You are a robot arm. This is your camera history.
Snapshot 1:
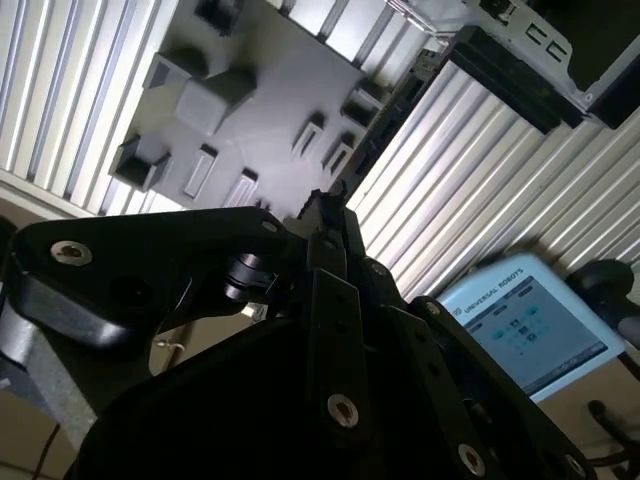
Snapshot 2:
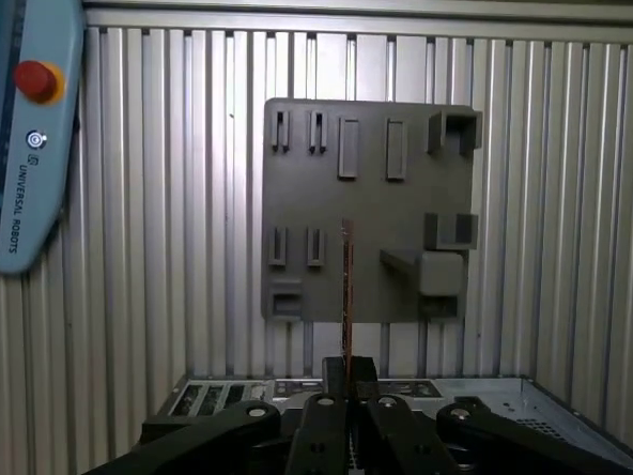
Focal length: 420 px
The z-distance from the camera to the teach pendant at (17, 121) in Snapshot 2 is 36.6 centimeters.
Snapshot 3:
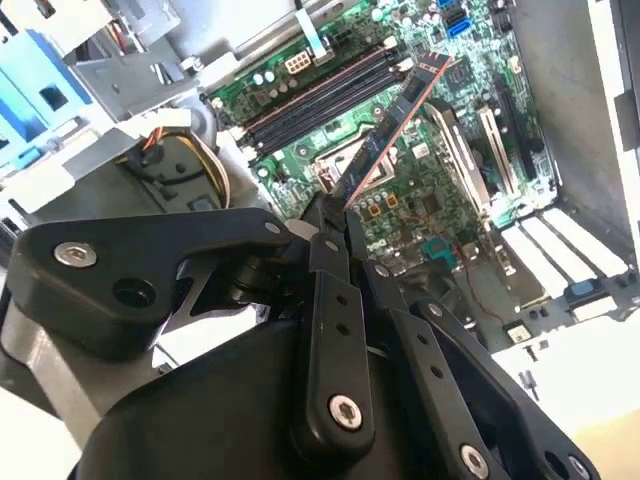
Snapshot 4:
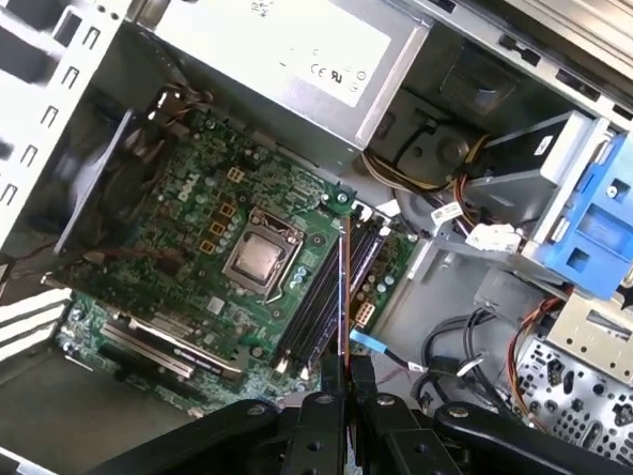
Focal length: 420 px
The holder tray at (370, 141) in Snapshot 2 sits 40.9 centimeters from the camera.
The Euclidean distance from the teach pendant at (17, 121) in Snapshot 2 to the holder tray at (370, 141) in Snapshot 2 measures 31.8 centimeters.
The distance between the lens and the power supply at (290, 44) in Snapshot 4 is 22.7 centimeters.
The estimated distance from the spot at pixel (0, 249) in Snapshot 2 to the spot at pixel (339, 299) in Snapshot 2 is 31.4 centimeters.
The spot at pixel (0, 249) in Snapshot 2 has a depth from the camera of 37.2 centimeters.
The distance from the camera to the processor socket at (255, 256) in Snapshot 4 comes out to 37.0 centimeters.
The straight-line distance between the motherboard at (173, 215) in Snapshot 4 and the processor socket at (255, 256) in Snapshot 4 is 8.0 centimeters.
